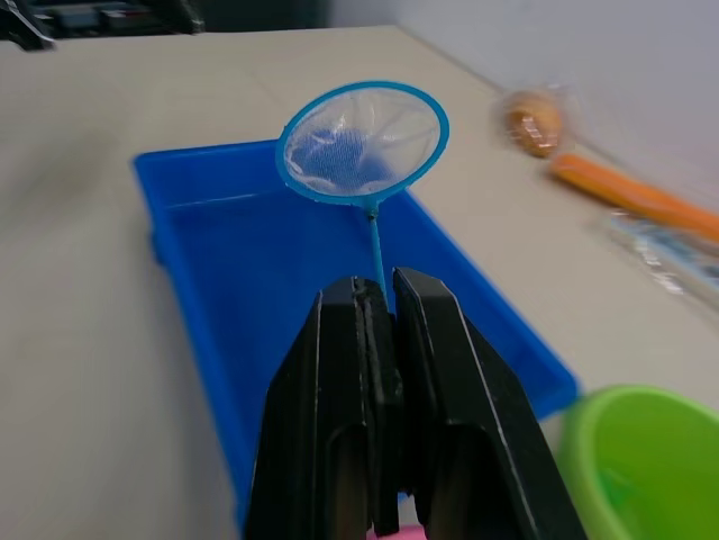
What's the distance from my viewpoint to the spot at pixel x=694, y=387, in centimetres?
It's 32.0 centimetres away.
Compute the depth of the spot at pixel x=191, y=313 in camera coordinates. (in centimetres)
I'd estimate 24.4 centimetres.
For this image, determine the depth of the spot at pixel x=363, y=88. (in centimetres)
It's about 19.8 centimetres away.
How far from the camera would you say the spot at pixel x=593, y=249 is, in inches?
Estimated at 17.0 inches.
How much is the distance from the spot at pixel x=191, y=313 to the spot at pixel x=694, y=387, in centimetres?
Just about 35.4 centimetres.
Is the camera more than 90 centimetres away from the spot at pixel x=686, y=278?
no
